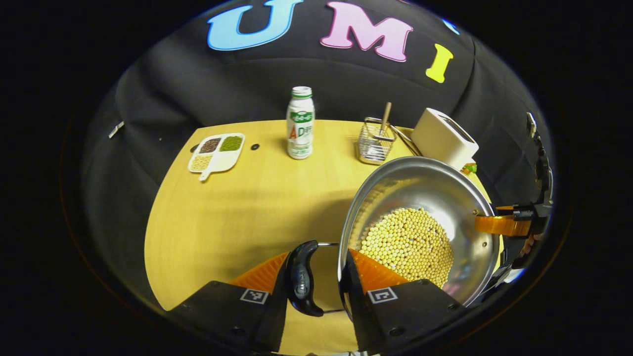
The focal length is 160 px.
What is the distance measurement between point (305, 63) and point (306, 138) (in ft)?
1.145

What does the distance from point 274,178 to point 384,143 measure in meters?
0.293

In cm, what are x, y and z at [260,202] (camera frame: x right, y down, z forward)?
(-11.6, 5.1, 31.2)

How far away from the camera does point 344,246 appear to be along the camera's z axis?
4.55 inches

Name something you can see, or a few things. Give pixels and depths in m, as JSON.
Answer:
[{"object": "pot", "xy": [420, 217], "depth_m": 0.209}]

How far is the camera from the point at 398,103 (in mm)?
542

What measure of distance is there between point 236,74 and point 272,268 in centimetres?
59.8

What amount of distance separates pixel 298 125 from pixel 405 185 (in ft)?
0.800

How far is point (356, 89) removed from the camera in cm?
50.6

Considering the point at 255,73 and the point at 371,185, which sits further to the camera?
the point at 255,73

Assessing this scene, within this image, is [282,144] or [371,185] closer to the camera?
[371,185]

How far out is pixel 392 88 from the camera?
476 mm

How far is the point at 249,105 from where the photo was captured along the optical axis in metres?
0.487

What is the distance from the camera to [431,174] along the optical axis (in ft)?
0.630

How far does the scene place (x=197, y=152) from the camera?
0.373 meters

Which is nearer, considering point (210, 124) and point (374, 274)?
point (374, 274)

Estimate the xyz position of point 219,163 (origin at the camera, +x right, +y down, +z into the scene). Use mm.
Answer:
(-254, -52, 355)

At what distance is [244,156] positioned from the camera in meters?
0.399
